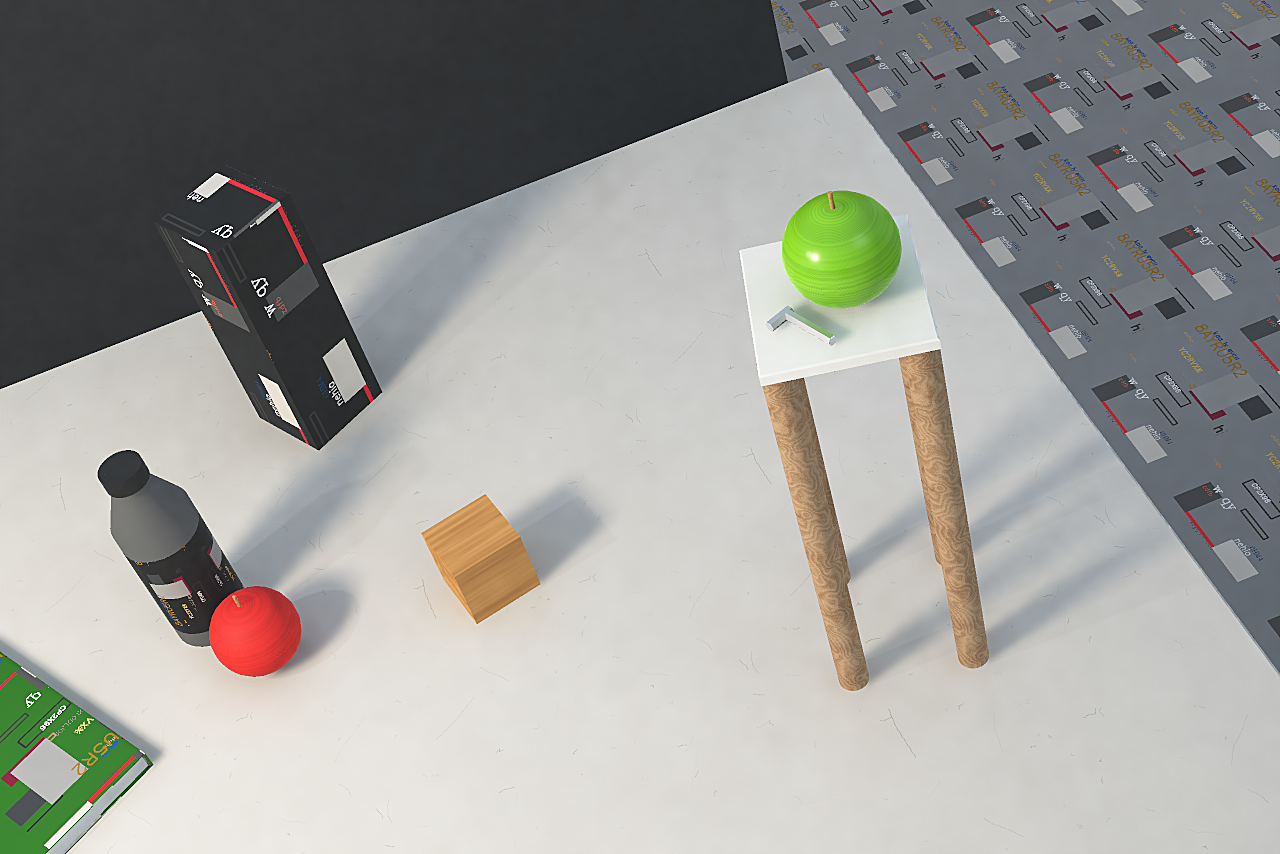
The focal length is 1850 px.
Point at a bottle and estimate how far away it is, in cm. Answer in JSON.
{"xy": [167, 545], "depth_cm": 121.0}
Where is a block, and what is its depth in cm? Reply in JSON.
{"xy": [481, 558], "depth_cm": 121.0}
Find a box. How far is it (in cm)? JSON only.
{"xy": [270, 305], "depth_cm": 130.5}
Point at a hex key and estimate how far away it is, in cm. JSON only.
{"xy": [800, 323], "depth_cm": 95.1}
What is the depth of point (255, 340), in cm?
131.8
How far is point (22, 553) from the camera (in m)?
1.390
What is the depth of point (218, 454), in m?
1.416
